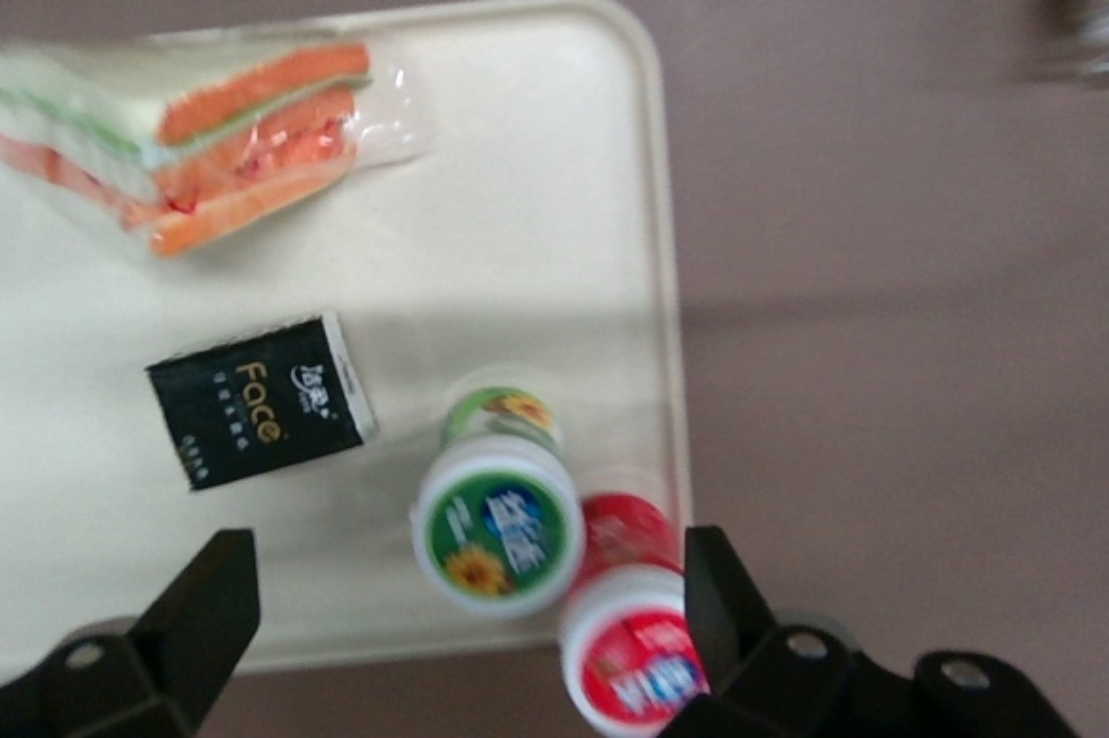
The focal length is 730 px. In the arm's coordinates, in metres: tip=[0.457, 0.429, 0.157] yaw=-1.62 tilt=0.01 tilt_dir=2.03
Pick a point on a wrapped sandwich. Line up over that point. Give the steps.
Wrapped sandwich: pixel (176, 137)
Going straight down, the gripper lands at: (505, 361)
Gap right in the image ~ -0.083 m
Gap up in the image ~ 0.089 m
Image right, in the arm's axes = (cos(yaw), sin(yaw)) = (cos(-1.62), sin(-1.62)) = (-0.049, -0.999)
Image up, in the arm's axes = (-sin(yaw), cos(yaw)) = (0.999, -0.049)
Move = gap right * image right + gap up * image up = -0.083 * (-0.049, -0.999) + 0.089 * (0.999, -0.049) = (0.093, 0.079) m
Goal = tip + move = (0.457, 0.429) + (0.093, 0.079) = (0.550, 0.508) m
Distance to move = sqrt(0.093**2 + 0.079**2) = 0.122 m
Already lined up (within 0.02 m)? 0.122 >= 0.02, so no
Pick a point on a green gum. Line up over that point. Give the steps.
Green gum: pixel (498, 523)
Going straight down, the gripper lands at: (505, 361)
Gap right in the image ~ 0.000 m
Gap up in the image ~ -0.033 m
Image right, in the arm's axes = (cos(yaw), sin(yaw)) = (cos(-1.62), sin(-1.62)) = (-0.049, -0.999)
Image up, in the arm's axes = (-sin(yaw), cos(yaw)) = (0.999, -0.049)
Move = gap right * image right + gap up * image up = 0.000 * (-0.049, -0.999) + (-0.033) * (0.999, -0.049) = (-0.033, 0.002) m
Goal = tip + move = (0.457, 0.429) + (-0.033, 0.002) = (0.424, 0.431) m
Distance to move = sqrt((-0.033)**2 + 0.002**2) = 0.033 m
Already lined up (within 0.02 m)? 0.033 >= 0.02, so no
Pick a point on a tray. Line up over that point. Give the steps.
Tray: pixel (534, 169)
Going straight down, the gripper lands at: (505, 361)
Gap right in the image ~ 0.013 m
Gap up in the image ~ 0.080 m
Image right, in the arm's axes = (cos(yaw), sin(yaw)) = (cos(-1.62), sin(-1.62)) = (-0.049, -0.999)
Image up, in the arm's axes = (-sin(yaw), cos(yaw)) = (0.999, -0.049)
Move = gap right * image right + gap up * image up = 0.013 * (-0.049, -0.999) + 0.080 * (0.999, -0.049) = (0.079, -0.017) m
Goal = tip + move = (0.457, 0.429) + (0.079, -0.017) = (0.536, 0.412) m
Distance to move = sqrt(0.079**2 + (-0.017)**2) = 0.081 m
Already lined up (within 0.02 m)? 0.081 >= 0.02, so no
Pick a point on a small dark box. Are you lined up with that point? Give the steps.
Small dark box: pixel (262, 398)
Going straight down, the gripper lands at: (505, 361)
Gap right in the image ~ -0.093 m
Gap up in the image ~ -0.006 m
Image right, in the arm's axes = (cos(yaw), sin(yaw)) = (cos(-1.62), sin(-1.62)) = (-0.049, -0.999)
Image up, in the arm's axes = (-sin(yaw), cos(yaw)) = (0.999, -0.049)
Move = gap right * image right + gap up * image up = -0.093 * (-0.049, -0.999) + (-0.006) * (0.999, -0.049) = (-0.001, 0.093) m
Goal = tip + move = (0.457, 0.429) + (-0.001, 0.093) = (0.456, 0.522) m
Distance to move = sqrt((-0.001)**2 + 0.093**2) = 0.093 m
Lined up (within 0.02 m)? 0.093 >= 0.02, so no
